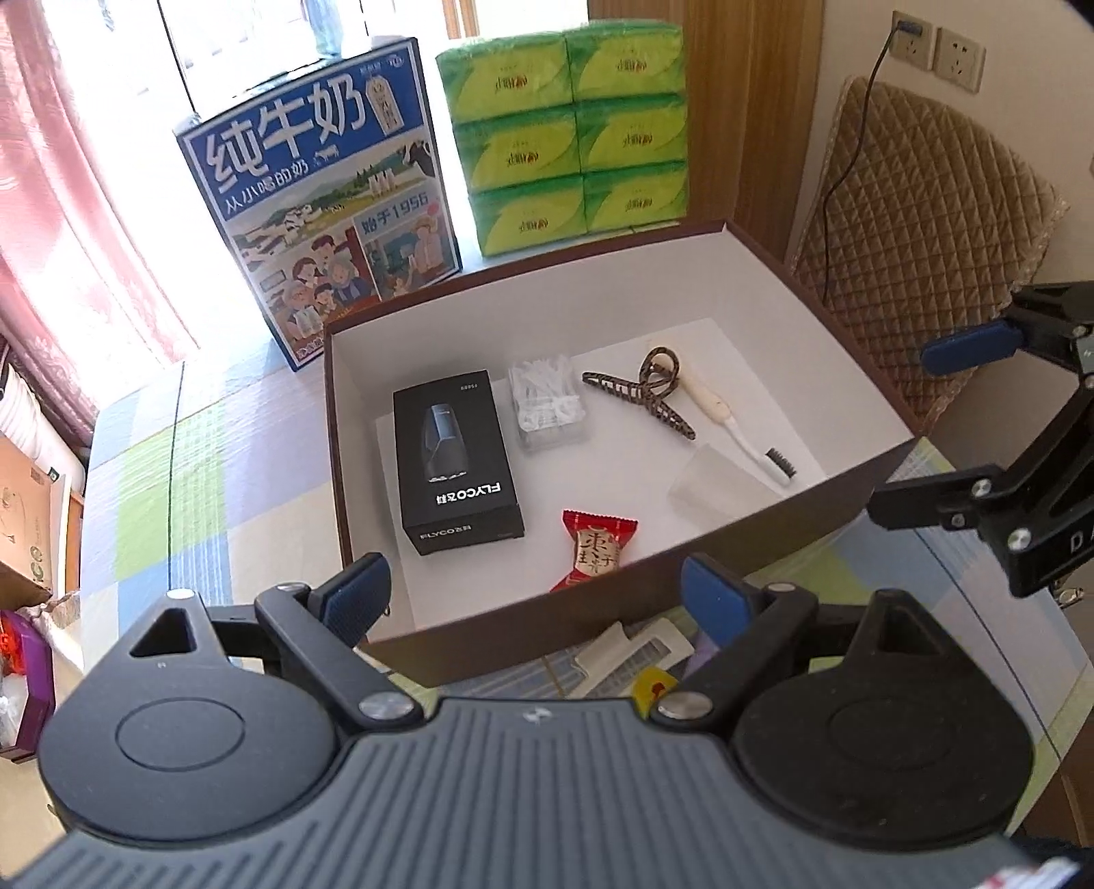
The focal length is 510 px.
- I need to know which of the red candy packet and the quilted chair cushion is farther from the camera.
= quilted chair cushion
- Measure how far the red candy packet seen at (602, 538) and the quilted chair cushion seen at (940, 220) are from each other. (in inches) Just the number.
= 29.8
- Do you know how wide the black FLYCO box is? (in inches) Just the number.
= 3.1
